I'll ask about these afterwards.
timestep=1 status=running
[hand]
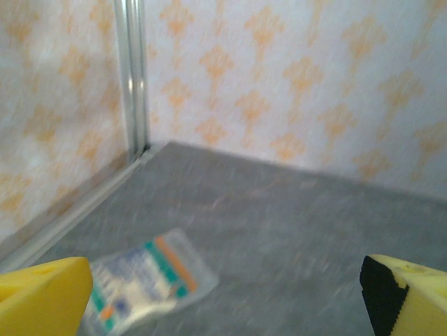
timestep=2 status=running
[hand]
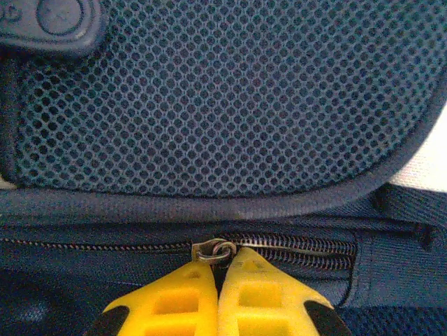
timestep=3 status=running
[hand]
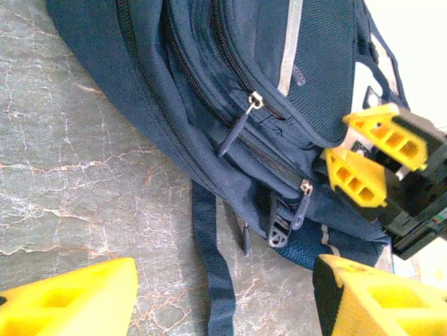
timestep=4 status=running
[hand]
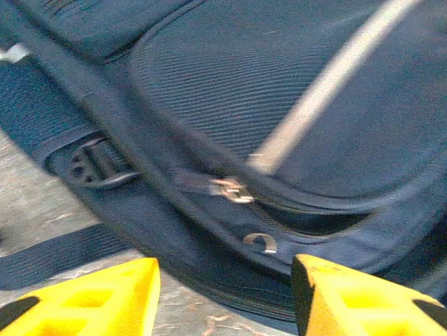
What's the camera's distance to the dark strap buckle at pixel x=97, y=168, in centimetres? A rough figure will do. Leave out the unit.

17

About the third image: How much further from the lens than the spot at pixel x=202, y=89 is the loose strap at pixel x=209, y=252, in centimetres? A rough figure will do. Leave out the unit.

6

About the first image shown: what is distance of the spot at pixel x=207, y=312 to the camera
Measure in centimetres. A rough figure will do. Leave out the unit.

25

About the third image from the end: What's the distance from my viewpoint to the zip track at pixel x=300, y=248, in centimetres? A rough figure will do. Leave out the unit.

10

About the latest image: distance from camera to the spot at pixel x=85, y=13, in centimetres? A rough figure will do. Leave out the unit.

18

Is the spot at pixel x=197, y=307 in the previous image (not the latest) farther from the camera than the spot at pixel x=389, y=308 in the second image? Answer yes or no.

yes

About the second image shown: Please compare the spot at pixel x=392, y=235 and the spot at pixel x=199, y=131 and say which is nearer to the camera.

spot at pixel x=199, y=131

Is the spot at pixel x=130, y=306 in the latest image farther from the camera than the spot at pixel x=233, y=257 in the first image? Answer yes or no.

no

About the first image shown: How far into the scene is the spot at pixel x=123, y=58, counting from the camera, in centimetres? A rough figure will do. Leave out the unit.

46

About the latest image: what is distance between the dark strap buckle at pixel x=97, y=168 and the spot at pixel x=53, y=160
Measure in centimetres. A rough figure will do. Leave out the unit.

3

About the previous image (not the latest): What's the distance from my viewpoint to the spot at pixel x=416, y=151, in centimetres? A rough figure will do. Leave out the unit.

18

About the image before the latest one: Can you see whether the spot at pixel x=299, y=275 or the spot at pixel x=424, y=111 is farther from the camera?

spot at pixel x=424, y=111

